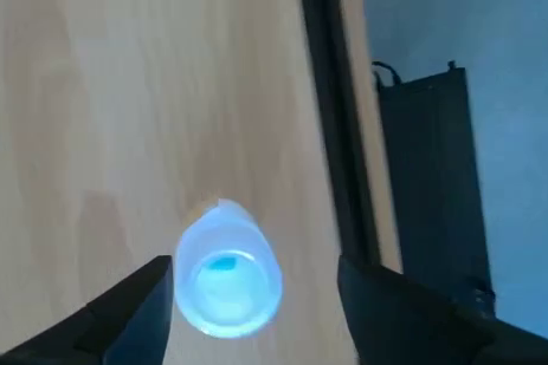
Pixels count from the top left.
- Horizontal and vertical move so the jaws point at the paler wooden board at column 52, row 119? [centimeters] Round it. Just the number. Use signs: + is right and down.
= [-8, -3]
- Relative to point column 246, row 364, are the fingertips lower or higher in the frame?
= higher
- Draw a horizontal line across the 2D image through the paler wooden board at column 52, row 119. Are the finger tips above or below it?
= below
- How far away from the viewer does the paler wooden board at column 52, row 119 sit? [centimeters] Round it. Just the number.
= 16
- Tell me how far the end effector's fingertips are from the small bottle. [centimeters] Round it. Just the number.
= 1
